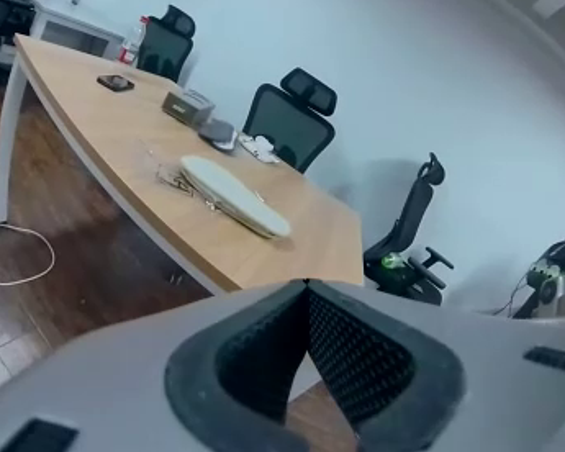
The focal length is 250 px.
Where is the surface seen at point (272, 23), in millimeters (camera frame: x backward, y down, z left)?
(-1546, -1590, 104)

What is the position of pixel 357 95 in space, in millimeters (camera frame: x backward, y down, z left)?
(-1588, -939, -556)

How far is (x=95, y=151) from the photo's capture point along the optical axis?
1.198ft

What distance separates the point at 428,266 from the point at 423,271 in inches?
23.86

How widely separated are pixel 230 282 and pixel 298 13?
205.5cm

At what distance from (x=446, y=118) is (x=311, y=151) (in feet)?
3.55

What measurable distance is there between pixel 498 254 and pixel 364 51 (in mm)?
1980

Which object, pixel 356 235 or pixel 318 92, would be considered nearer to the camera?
pixel 356 235

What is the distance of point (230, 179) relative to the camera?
0.52 meters

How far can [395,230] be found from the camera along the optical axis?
141.4 centimetres

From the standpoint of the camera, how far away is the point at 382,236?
186.3 centimetres

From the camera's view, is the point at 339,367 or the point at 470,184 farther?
the point at 470,184

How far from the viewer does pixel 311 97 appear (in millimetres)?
1292

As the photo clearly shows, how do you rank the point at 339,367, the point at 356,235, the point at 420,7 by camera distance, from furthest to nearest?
the point at 420,7, the point at 356,235, the point at 339,367

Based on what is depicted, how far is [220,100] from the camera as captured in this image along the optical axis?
1863mm

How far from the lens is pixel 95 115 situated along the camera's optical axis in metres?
0.43

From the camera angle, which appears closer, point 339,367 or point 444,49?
point 339,367

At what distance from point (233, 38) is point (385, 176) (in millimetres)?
1692

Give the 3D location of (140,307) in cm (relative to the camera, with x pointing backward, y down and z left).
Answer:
(-99.4, 36.1, 59.1)

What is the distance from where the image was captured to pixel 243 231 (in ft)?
1.51

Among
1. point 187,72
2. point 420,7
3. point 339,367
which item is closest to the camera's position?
point 339,367

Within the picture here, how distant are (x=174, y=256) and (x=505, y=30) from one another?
8.247 ft

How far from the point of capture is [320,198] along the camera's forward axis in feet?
3.03
